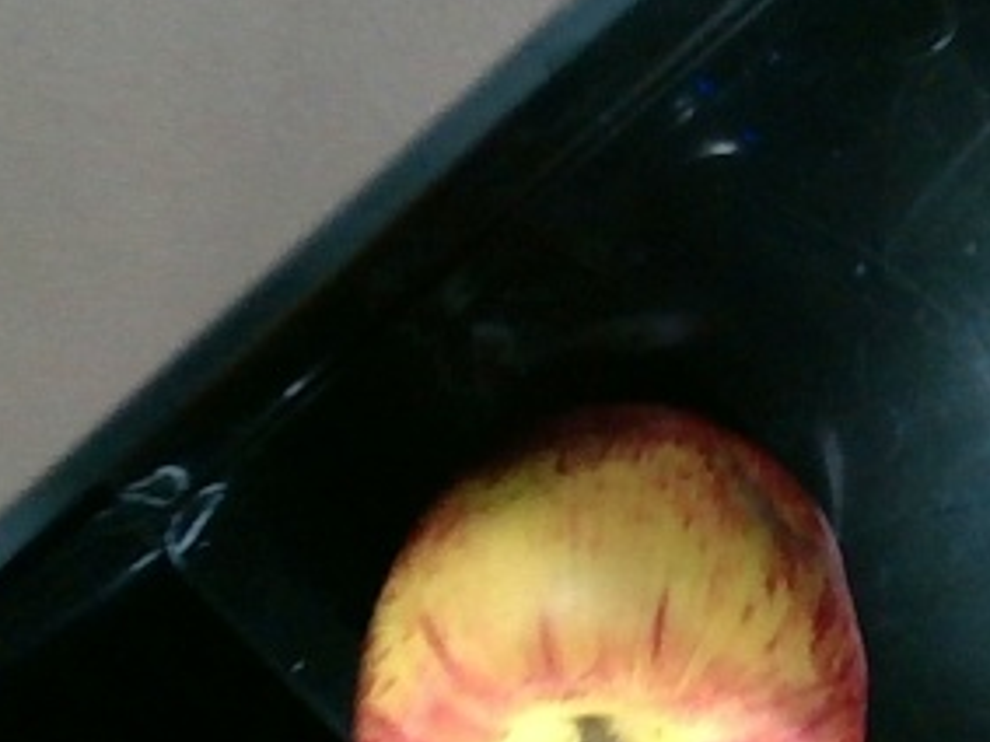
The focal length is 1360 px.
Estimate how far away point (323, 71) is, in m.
0.213
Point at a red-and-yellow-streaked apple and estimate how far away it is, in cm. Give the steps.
Position in the image: (613, 687)
Edge pixels: (355, 693), (865, 693)
Size in pixels = 865 - 355 = 510 px
True size ~ 6.5 cm
Distance from the camera = focal length * true size / size in pixels = 1360 * 6.5 / 510 = 17.3 cm
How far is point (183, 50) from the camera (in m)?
0.213
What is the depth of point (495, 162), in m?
0.209
